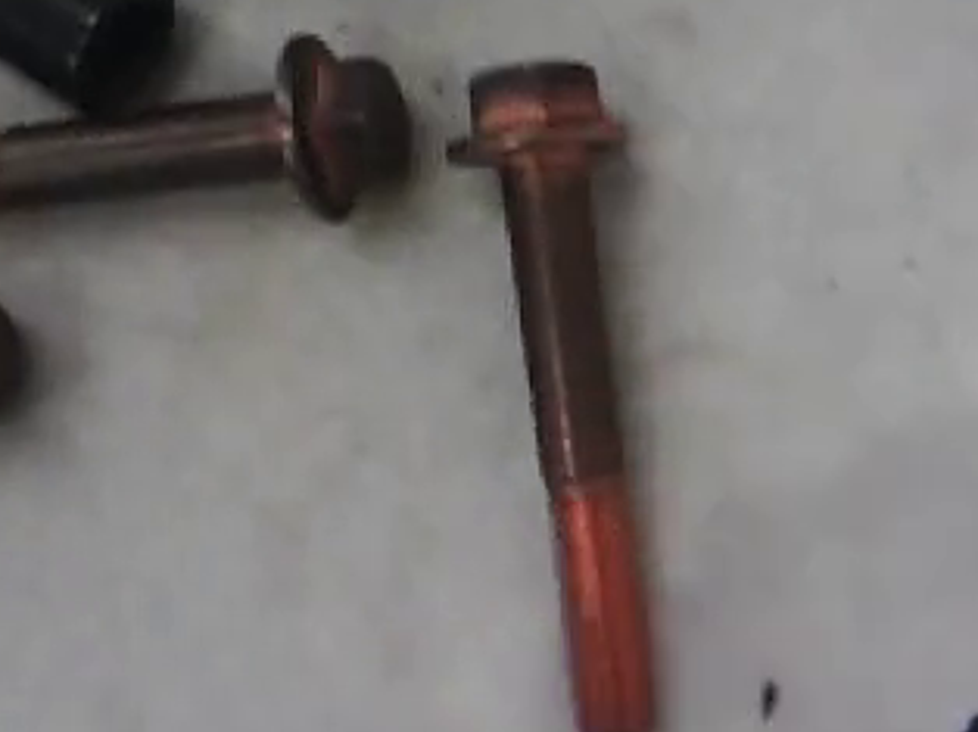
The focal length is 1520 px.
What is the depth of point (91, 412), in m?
0.18
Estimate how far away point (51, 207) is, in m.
0.17
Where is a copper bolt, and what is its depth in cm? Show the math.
Pixel: (546, 126)
Edge pixels: (520, 67), (650, 641)
Apparent size = √((650 − 520)² + (641 − 67)²) = 589 px
Real size ≈ 6.5 cm
Distance = focal length × real size ÷ apparent size = 1520 × 6.5 ÷ 589 = 16.8 cm
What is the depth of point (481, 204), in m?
0.18
